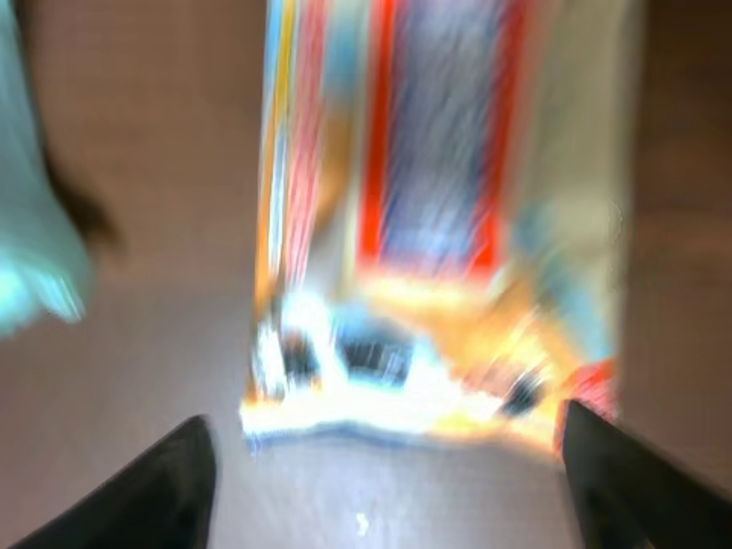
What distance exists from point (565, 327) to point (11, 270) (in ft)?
0.612

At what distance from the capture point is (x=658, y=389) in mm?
183

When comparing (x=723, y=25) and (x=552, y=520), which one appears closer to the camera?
(x=723, y=25)

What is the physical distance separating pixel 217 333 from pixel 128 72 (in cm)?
10.0

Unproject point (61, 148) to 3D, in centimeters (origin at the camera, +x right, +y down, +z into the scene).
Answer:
(-11.2, -4.6, 18.2)

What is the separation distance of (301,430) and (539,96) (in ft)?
0.496

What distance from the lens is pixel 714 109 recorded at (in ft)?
0.552

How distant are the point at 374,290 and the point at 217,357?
6.6 centimetres

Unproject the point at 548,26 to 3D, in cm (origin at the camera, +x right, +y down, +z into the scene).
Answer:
(6.3, -8.5, 16.8)

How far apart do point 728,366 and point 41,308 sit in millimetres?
261

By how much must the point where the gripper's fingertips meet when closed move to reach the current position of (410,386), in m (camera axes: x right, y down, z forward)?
(0.015, 0.008, 0.093)

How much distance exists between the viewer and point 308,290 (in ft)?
0.605

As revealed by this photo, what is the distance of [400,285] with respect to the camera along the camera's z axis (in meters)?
0.182

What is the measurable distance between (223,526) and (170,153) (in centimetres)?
14.8

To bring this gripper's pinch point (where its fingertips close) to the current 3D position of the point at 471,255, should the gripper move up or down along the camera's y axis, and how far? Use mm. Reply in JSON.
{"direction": "up", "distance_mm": 41}

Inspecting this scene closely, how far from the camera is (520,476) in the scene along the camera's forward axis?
0.625ft

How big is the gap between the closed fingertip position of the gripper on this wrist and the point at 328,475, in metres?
0.110

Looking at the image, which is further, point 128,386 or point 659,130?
point 128,386

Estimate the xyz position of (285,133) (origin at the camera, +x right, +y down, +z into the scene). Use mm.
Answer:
(-28, -50, 177)

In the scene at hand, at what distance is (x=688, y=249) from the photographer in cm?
17.5

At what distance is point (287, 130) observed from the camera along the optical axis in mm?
176

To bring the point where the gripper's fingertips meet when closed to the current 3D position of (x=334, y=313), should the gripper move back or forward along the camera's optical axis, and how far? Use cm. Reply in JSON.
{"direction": "forward", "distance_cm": 9.0}

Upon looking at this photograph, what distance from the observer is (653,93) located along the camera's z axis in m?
0.169

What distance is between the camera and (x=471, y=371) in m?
0.185
